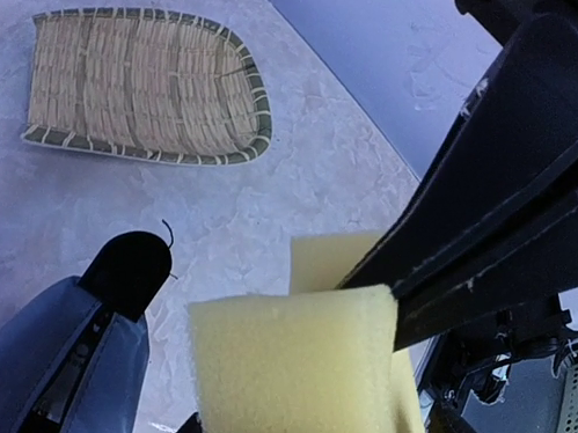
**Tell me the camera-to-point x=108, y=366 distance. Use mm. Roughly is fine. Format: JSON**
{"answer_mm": 152}

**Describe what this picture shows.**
A close-up wrist-camera view shows pale yellow, sponge-like blocks by a black gripper finger, with a woven basket-like tray on a pale mottled surface and a blue and black object at the lower left.

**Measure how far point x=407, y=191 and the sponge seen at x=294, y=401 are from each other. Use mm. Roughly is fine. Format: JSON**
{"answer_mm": 472}

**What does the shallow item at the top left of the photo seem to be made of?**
It seems to be woven from tan plant fibre such as straw or bamboo, with a greenish rim.

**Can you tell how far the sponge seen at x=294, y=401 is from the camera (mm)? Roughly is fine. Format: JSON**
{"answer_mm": 58}

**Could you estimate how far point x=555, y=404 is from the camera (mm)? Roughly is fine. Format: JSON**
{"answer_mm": 526}

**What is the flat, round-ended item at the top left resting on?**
It is resting on a pale, mottled surface.

